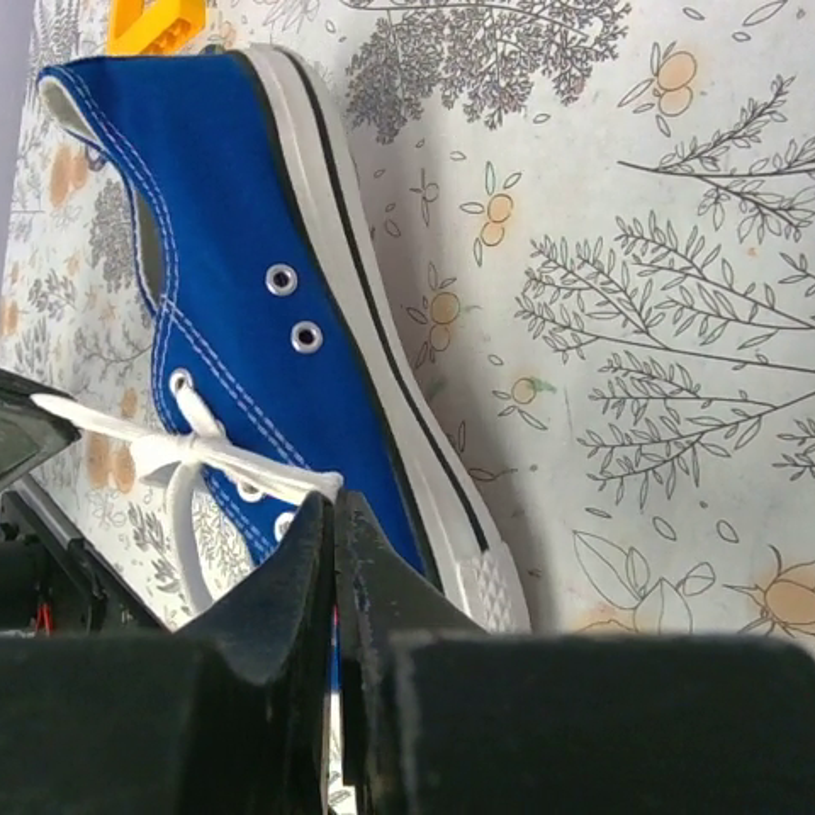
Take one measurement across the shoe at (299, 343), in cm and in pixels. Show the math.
Real span ≈ 7.7 cm
Endpoints: (152, 401), (390, 308)
Span in the image = sqrt((390 - 152)^2 + (401 - 308)^2) = 256 px
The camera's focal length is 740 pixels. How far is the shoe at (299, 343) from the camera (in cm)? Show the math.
Depth = focal length * real span / span in the image = 740 * 7.7 / 256 = 22.3 cm
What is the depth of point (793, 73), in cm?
16.8
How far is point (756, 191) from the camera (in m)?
0.173
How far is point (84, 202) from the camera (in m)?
0.499
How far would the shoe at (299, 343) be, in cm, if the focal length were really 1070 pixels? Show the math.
Depth = focal length * real span / span in the image = 1070 * 7.7 / 256 = 32.2 cm
